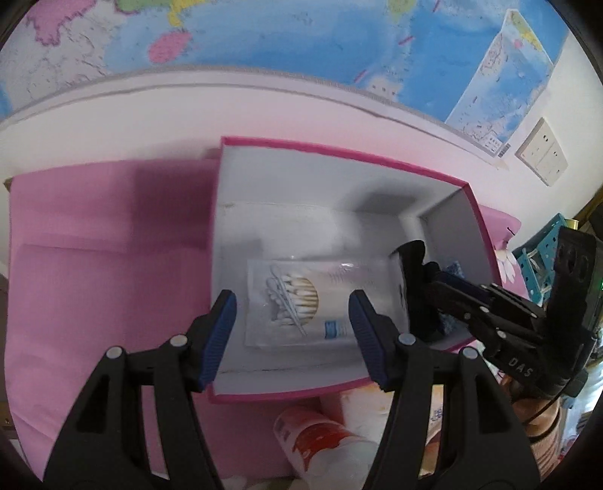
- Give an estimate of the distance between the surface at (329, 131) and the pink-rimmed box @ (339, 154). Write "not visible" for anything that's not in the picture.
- 4.2 centimeters
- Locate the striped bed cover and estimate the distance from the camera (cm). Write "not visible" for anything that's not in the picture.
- not visible
